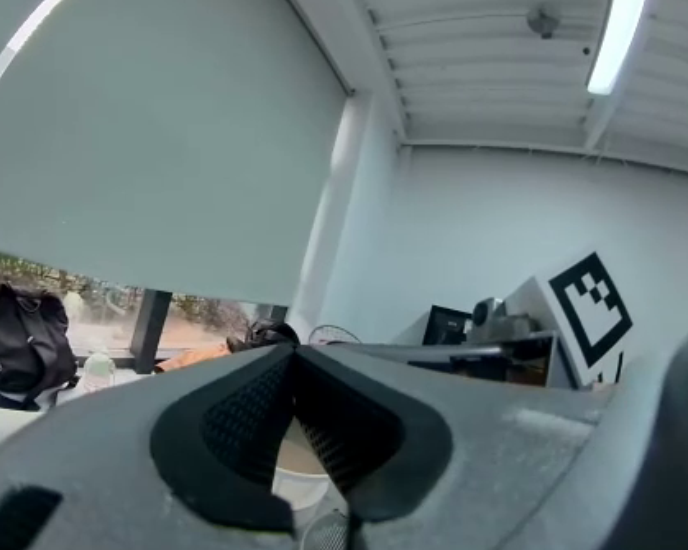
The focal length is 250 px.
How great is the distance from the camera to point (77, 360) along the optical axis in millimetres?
606

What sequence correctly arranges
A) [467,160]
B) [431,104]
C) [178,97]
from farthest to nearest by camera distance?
[467,160], [431,104], [178,97]

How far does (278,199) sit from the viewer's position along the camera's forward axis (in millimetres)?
1310

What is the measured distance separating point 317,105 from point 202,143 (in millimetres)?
986

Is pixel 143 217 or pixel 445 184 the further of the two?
pixel 445 184

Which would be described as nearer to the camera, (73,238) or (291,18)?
(73,238)

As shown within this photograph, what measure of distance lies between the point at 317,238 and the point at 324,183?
1.383 ft

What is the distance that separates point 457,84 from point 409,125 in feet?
2.63

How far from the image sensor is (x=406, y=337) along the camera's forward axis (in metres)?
2.41

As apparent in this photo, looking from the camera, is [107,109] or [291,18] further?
[291,18]

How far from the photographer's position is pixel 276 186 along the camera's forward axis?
1267 millimetres

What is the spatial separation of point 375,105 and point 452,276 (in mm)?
1695

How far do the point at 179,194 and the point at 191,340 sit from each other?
3.026 feet

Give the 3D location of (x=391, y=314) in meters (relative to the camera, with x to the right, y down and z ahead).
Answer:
(0.465, 0.387, 2.484)

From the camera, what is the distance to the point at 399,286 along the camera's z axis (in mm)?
2495

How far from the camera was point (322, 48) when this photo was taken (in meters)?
1.28

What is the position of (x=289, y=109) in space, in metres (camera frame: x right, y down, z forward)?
(-0.286, -0.954, 1.196)

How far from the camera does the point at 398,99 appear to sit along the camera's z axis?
202.6 cm

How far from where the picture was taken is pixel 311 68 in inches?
49.71

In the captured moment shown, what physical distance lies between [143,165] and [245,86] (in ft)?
2.09

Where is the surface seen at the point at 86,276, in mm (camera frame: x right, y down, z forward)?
(-811, 51, 542)

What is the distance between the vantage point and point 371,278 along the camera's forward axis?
2594 mm

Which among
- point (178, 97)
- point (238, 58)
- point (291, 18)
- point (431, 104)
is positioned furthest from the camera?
point (431, 104)
